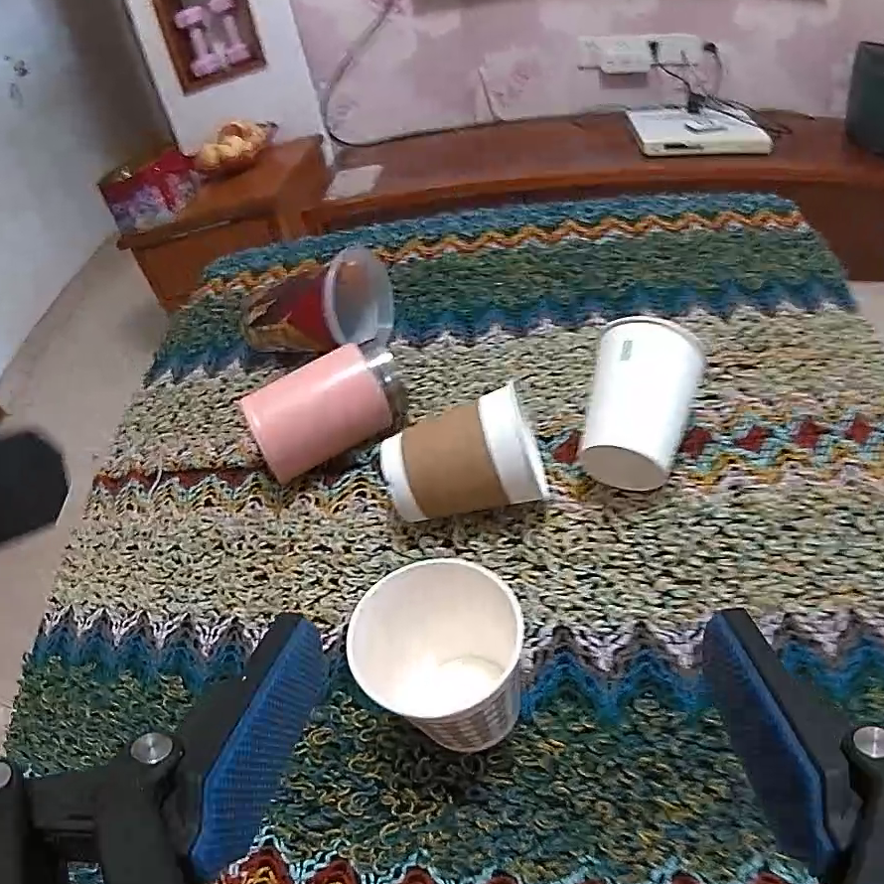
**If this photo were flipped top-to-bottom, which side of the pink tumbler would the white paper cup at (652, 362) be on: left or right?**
right

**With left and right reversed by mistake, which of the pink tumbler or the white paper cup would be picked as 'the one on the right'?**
the pink tumbler

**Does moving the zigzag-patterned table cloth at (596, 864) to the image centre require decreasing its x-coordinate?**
yes

